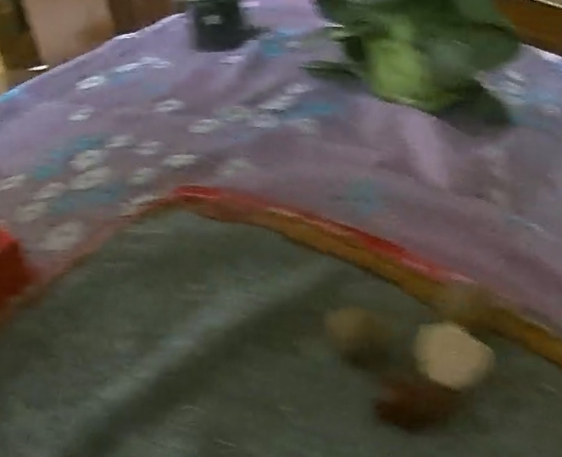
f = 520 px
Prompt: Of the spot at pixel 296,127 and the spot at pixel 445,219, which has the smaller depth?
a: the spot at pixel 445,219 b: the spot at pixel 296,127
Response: a

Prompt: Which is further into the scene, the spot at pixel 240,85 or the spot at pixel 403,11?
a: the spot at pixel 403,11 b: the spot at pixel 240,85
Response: b

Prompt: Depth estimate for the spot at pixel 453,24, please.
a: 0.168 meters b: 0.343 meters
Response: b

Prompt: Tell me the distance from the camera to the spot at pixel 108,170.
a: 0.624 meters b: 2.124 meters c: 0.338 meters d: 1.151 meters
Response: c

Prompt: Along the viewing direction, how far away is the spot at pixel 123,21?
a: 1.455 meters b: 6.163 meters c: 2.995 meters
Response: a

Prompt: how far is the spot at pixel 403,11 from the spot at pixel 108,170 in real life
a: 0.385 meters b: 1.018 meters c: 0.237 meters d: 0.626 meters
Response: c

